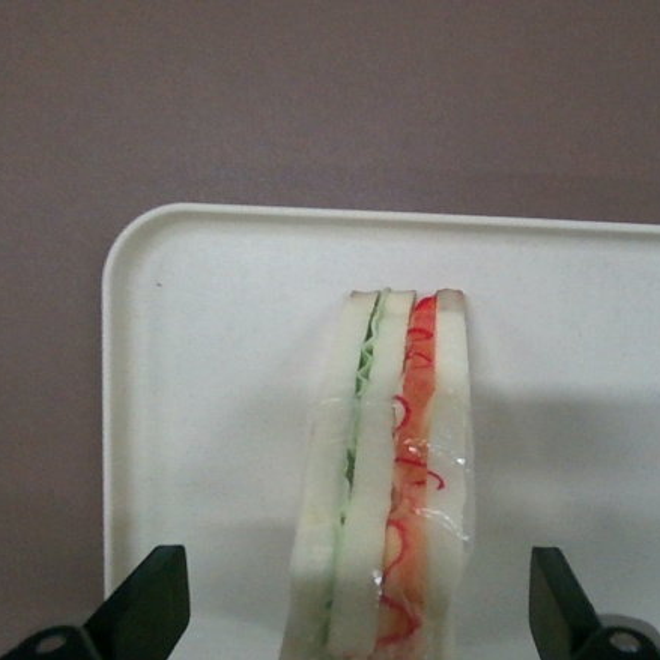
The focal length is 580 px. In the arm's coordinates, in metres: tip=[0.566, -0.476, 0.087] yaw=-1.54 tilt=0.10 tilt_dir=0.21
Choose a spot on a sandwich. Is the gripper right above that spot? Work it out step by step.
Sandwich: at (390, 498)
Spot straight below the gripper: (363, 555)
Gap right in the image ≈ 0.007 m
Gap up in the image ≈ 0.016 m
Image right, in the arm's axes = (cos(yaw), sin(yaw)) = (cos(-1.54), sin(-1.54)) = (0.031, -1.000)
Image up, in the arm's axes = (-sin(yaw), cos(yaw)) = (1.000, 0.031)
Move = gap right × image right + gap up × image up = 0.007 × (0.031, -1.000) + 0.016 × (1.000, 0.031) = (0.016, -0.007) m
Target = tip + move = (0.566, -0.476) + (0.016, -0.007) = (0.582, -0.483) m
Distance to move = √(0.016² + (-0.007)²) = 0.017 m
Lined up (within 0.02 m)? 0.017 < 0.02, so yes
